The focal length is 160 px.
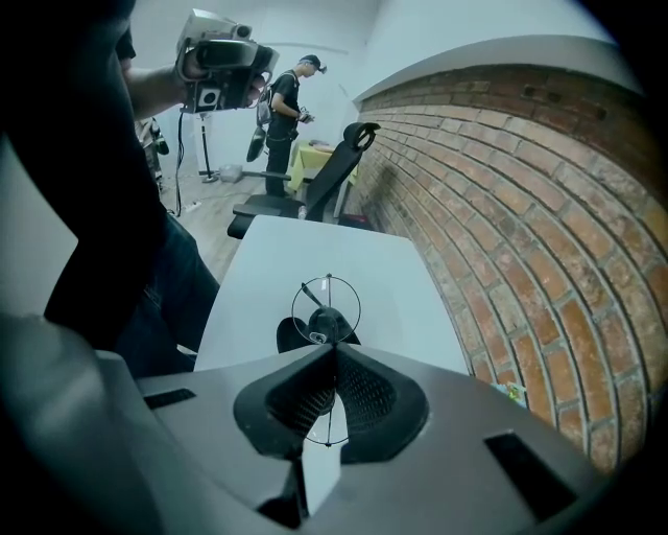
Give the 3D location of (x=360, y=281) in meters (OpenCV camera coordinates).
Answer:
(0.065, 0.035, 0.412)

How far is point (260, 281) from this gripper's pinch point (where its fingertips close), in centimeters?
28.9

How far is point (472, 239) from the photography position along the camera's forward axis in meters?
0.35

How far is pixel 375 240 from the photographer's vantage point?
545 mm

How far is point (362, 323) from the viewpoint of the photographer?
33.6cm

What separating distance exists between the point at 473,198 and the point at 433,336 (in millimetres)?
402

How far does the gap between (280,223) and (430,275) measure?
0.54 meters

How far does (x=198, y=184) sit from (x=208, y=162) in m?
0.38

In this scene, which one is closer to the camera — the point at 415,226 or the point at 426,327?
the point at 426,327

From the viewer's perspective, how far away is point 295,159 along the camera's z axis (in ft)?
4.37

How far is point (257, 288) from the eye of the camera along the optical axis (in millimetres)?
327

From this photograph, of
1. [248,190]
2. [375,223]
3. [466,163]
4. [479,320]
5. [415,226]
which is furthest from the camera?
[248,190]

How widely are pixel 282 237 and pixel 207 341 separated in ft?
1.06

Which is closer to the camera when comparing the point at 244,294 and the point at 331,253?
the point at 244,294

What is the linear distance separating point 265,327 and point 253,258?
185mm

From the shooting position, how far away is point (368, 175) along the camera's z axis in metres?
1.17

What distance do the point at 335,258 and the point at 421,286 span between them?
0.28m

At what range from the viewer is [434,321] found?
14.95 inches

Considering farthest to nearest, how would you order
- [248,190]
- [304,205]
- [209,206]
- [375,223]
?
[248,190] → [209,206] → [304,205] → [375,223]

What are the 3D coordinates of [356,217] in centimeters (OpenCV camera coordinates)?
(14.1, -35.1, 105.8)

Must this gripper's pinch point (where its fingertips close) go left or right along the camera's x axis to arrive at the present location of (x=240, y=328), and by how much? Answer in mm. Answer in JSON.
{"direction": "left", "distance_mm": 176}

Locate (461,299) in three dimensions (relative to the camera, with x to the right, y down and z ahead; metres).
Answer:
(0.350, 0.086, 0.366)

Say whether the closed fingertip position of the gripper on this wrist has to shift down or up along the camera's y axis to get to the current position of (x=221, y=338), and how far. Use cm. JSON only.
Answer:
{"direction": "down", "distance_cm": 7.7}

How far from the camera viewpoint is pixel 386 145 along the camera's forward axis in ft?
2.89

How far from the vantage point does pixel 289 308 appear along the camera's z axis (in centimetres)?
31.8

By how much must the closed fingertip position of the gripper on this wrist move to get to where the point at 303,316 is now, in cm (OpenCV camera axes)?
(-6.1, 4.6, 20.8)

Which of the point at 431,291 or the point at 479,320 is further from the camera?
the point at 431,291
